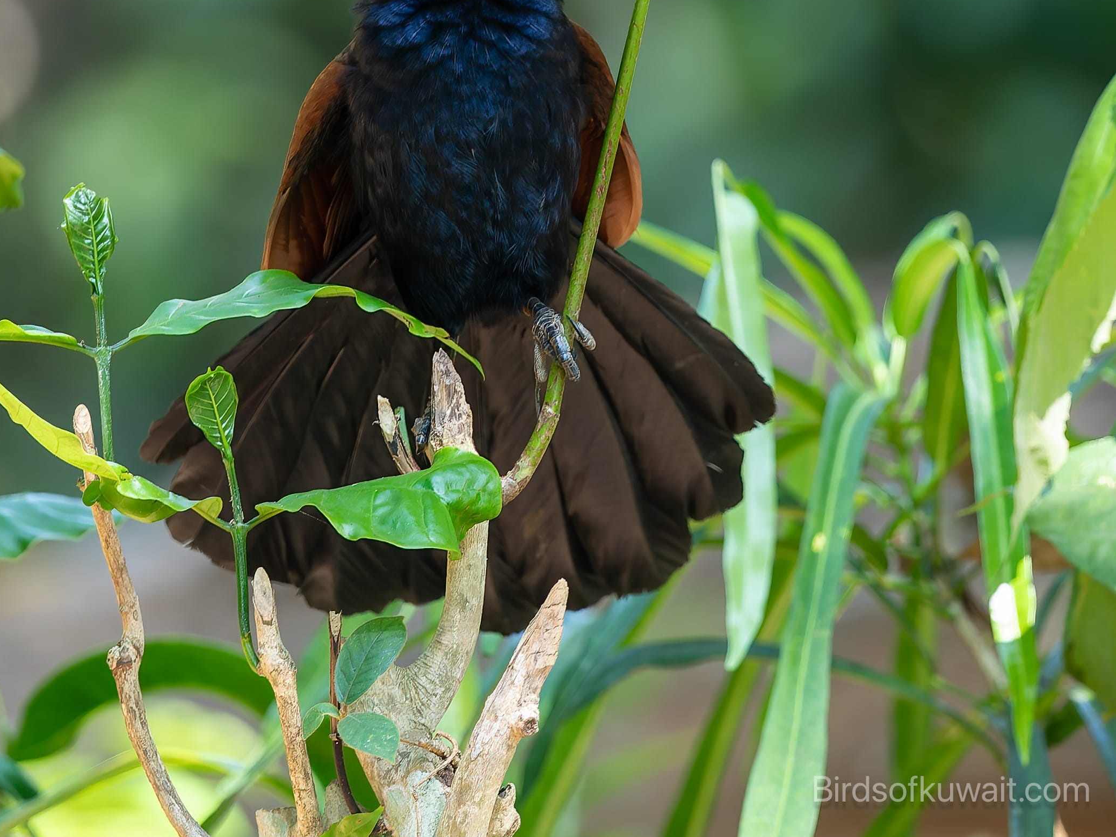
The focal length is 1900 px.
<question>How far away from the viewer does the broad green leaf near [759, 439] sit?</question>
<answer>Estimated at 84.8 cm.</answer>
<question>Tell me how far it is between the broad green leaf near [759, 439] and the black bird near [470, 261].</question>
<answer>Around 15.4 cm.</answer>
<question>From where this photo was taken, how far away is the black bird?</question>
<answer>Roughly 88.0 cm from the viewpoint.</answer>
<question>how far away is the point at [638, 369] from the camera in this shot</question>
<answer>The camera is 86.1 cm from the point at [638, 369].</answer>
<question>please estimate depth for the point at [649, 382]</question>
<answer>About 85.5 cm from the camera.</answer>
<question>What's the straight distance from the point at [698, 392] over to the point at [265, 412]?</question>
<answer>19.4 cm or so.</answer>
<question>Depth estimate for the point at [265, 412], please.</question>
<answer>85.2 cm from the camera.</answer>
